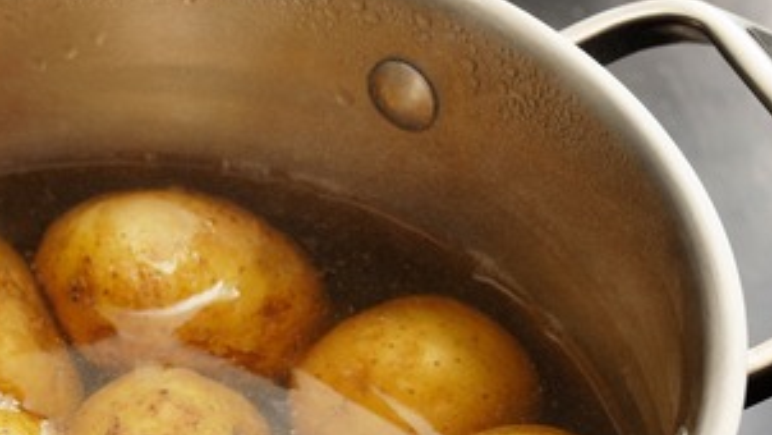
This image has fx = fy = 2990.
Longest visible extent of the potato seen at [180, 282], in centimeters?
6.4 cm
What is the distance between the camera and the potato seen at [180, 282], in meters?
0.652 m
